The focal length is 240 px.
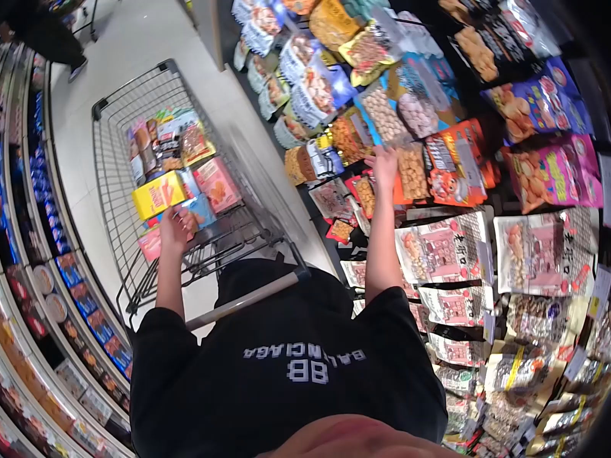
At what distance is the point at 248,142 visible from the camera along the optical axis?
52.68 inches

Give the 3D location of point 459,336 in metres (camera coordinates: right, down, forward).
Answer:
(0.521, 0.342, 0.594)

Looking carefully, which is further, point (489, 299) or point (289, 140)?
point (289, 140)

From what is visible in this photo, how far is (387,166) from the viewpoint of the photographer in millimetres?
474

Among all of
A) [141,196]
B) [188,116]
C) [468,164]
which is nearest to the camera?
[468,164]

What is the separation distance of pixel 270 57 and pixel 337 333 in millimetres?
1183

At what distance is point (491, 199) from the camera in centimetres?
47.2

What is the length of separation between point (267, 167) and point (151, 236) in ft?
2.716

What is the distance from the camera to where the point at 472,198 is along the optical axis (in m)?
0.394

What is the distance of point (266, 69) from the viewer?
1.011 m

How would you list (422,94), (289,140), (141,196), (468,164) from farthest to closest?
(289,140) > (141,196) > (422,94) > (468,164)

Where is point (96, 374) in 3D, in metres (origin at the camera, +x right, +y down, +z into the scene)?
(-1.208, 0.850, 0.746)

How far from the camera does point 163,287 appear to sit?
0.419 meters

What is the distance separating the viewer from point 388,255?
443 millimetres

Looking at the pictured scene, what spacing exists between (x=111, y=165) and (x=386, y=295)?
0.912 meters

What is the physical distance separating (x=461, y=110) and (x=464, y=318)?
1.877ft

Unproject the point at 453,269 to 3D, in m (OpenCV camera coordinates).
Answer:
(0.390, 0.099, 0.522)

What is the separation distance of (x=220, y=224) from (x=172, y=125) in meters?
0.443

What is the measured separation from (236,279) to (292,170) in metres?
0.753

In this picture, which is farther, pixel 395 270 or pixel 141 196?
pixel 141 196

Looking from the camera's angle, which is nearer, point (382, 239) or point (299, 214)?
point (382, 239)

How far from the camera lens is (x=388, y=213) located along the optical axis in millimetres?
464

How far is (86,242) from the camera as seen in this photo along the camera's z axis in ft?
3.562
